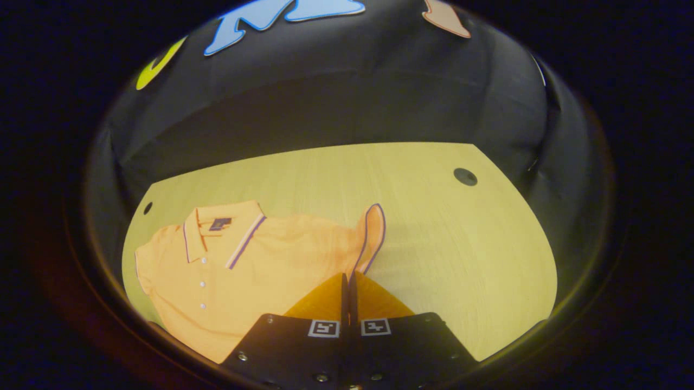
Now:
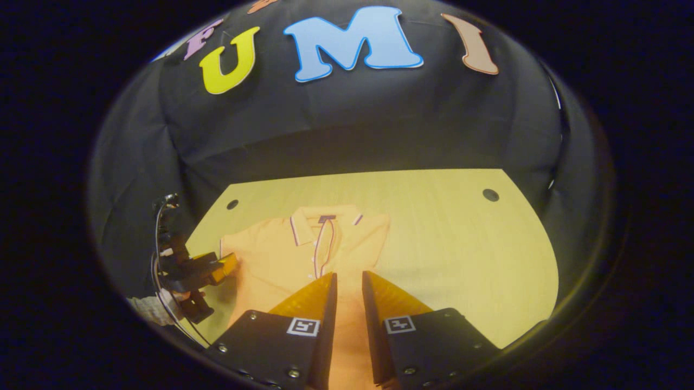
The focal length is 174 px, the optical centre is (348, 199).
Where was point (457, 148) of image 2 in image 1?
[412, 114]
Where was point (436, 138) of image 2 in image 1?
[381, 100]
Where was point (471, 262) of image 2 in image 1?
[445, 293]
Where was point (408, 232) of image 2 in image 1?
[331, 244]
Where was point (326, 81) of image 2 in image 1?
[235, 47]
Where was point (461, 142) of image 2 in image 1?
[418, 107]
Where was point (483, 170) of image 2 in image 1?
[452, 144]
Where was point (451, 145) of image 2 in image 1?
[404, 110]
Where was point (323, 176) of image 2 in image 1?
[234, 162]
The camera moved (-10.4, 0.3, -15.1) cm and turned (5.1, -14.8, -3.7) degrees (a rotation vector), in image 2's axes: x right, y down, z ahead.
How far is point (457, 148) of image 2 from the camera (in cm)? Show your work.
Match in image 1: (412, 114)
Lens distortion: too large to triangulate
Estimated depth ≈ 47.4 cm
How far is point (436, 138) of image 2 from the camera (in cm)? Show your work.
Match in image 1: (381, 100)
Lens distortion: too large to triangulate
Estimated depth ≈ 46.5 cm
